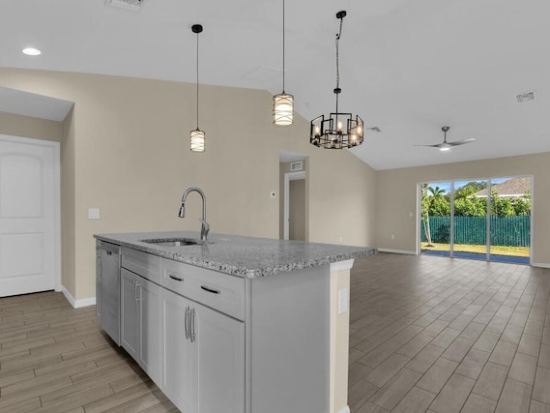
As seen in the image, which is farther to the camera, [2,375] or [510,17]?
[510,17]

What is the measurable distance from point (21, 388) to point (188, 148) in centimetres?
344

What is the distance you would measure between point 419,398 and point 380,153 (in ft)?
23.1

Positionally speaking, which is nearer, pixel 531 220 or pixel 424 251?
pixel 531 220

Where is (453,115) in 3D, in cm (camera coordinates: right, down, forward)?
(326, -165, 585)

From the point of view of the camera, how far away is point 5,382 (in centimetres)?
212

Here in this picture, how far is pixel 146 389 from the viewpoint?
2042 mm

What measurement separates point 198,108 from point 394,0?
294cm

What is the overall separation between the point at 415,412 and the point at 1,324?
3829mm

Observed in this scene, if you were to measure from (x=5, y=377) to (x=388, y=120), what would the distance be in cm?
669

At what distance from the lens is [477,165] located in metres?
7.66

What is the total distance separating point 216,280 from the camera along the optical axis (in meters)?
1.40

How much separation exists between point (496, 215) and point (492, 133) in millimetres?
2249

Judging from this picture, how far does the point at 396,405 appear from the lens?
1883 millimetres

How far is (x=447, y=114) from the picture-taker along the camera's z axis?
585 cm

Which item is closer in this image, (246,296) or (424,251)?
(246,296)

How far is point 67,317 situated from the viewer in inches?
135

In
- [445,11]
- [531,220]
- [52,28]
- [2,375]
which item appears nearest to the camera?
[2,375]

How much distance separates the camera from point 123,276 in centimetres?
238

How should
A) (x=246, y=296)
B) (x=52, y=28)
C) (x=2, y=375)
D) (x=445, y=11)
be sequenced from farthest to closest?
1. (x=445, y=11)
2. (x=52, y=28)
3. (x=2, y=375)
4. (x=246, y=296)

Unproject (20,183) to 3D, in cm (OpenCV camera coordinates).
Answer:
(-341, -31, 424)

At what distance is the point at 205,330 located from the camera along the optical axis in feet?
4.80

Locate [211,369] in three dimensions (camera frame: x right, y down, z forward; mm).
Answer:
(-292, 745, 1430)
